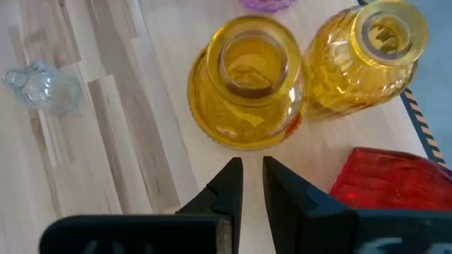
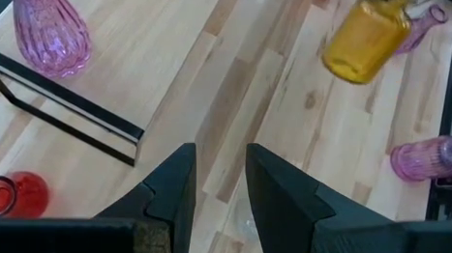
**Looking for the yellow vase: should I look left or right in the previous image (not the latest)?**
right

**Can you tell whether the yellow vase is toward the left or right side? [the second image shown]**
right

